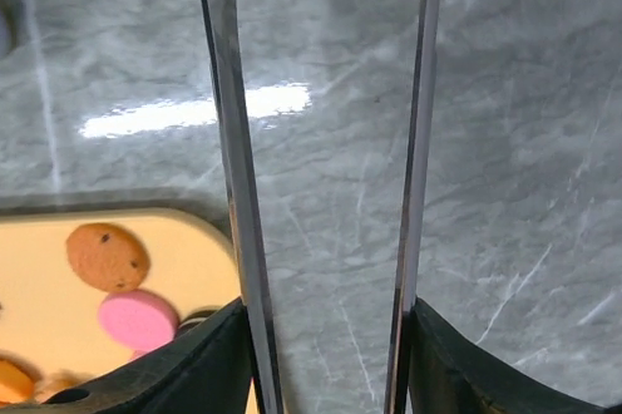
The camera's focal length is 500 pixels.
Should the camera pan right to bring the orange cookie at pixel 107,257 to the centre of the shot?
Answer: no
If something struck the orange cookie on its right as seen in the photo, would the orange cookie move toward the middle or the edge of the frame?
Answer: the edge
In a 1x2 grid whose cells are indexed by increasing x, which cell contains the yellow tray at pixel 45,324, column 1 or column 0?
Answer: column 0
